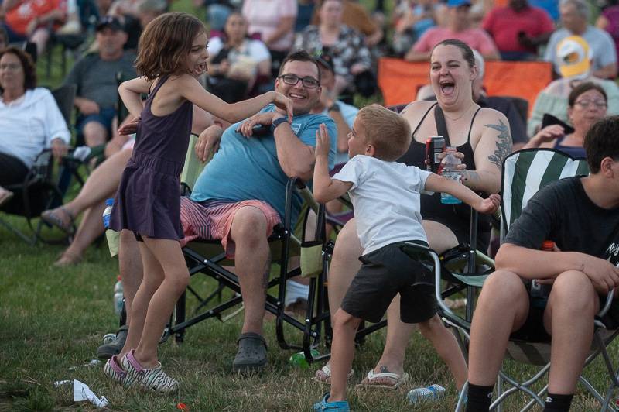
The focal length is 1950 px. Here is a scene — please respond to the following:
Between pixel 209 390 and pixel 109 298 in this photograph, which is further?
pixel 109 298

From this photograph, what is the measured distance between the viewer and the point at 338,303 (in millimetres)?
8195

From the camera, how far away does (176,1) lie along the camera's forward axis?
4028 centimetres

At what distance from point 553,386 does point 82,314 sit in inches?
183

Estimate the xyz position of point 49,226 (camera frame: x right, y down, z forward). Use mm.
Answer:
(-1878, 148, 14109)

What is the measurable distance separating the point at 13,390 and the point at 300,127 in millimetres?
2462

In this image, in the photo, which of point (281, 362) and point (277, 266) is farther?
point (277, 266)

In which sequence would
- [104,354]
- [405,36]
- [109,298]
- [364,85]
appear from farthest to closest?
[405,36] > [364,85] > [109,298] > [104,354]

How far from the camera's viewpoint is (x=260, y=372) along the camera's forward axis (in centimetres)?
824

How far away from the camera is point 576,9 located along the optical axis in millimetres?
17609

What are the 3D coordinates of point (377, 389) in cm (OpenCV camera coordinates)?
(27, 73, 782)

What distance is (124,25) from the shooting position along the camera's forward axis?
19.4m

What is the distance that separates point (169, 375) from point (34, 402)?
43.5 inches

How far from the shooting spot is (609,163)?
6.39m

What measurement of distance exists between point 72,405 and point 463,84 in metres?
2.81

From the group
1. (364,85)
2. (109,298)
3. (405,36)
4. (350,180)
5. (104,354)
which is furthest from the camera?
(405,36)

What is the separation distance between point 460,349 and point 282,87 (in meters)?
2.54

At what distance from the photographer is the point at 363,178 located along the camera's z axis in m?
7.10

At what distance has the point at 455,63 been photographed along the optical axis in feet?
30.1

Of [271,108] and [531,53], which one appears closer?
[271,108]

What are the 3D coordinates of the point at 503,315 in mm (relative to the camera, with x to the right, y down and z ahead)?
(613, 346, 6168)

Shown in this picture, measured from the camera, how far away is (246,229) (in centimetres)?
845

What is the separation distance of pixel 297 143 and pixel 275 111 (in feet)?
2.59
